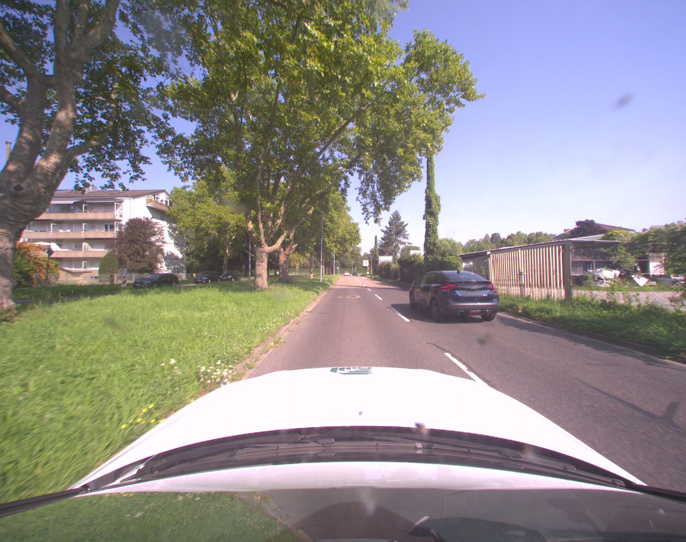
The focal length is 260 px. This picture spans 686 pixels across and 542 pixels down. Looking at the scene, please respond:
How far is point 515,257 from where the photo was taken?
10271mm

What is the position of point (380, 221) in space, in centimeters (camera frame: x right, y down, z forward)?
(291, -411, 2252)

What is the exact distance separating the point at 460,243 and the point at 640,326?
7195 centimetres

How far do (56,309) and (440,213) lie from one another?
19592 mm

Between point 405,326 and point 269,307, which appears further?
point 269,307

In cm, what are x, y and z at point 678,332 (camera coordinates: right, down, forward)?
(586, 110, 454)

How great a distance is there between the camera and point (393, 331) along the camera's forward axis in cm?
647

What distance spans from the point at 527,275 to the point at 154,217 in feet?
171

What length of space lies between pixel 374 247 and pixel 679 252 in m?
67.8

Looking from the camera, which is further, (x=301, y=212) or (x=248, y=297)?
(x=301, y=212)

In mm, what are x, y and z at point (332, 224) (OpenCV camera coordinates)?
(-1880, -5595, 31988)

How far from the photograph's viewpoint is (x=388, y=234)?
7399cm

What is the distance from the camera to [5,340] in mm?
4051

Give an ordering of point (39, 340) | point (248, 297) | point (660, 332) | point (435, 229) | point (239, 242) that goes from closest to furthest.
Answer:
point (39, 340), point (660, 332), point (248, 297), point (435, 229), point (239, 242)

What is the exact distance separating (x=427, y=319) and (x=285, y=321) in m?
4.29

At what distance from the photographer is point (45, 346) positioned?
365 cm

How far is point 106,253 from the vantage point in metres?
34.5

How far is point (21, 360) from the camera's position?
3.18 meters

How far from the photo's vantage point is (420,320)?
307 inches

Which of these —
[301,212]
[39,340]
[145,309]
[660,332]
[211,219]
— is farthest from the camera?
[211,219]

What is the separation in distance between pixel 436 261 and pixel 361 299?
24.2ft

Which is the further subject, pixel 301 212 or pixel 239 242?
pixel 239 242

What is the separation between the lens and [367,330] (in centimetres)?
660
